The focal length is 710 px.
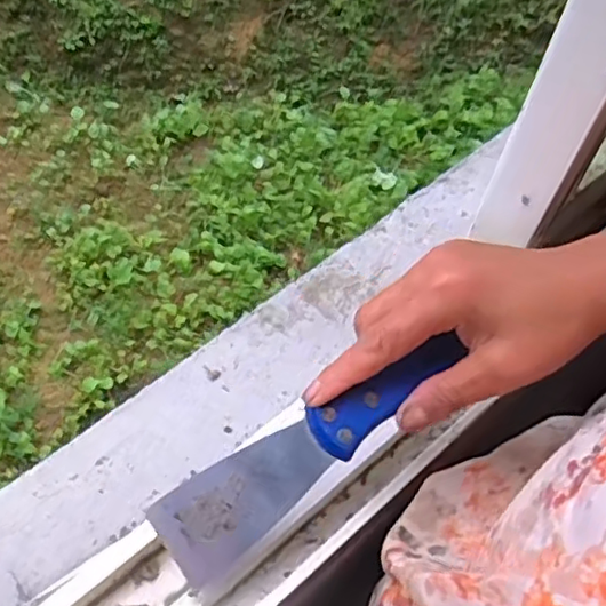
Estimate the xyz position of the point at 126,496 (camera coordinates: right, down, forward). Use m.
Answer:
(-0.111, 0.121, 0.434)

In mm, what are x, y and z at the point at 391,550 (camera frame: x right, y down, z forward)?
(42, 120, 351)

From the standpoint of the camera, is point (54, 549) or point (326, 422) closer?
point (326, 422)

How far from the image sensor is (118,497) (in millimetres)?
433

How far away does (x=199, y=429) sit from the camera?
46.6cm

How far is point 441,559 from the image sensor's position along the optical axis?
35.2cm

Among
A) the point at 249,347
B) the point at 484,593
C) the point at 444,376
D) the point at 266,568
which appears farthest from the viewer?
the point at 249,347

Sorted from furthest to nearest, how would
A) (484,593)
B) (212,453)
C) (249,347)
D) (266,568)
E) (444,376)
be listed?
(249,347), (212,453), (266,568), (444,376), (484,593)

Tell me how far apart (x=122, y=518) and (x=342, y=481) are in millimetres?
136

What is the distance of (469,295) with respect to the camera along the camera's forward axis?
33.6 cm

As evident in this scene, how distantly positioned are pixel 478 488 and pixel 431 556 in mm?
64

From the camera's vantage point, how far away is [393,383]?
37.0 cm

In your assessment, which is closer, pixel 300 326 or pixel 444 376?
pixel 444 376

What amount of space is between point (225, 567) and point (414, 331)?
6.13 inches

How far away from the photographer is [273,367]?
497 mm

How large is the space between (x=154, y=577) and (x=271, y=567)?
0.215 feet

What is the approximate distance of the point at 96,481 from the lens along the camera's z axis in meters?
0.44

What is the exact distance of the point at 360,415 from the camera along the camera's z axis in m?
0.37

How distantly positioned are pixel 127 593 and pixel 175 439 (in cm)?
10.5

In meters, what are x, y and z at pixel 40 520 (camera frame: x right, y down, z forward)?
(-0.160, 0.133, 0.417)

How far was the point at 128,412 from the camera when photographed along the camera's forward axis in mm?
467

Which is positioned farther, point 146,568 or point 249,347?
point 249,347

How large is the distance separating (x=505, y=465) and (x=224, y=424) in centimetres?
17.5
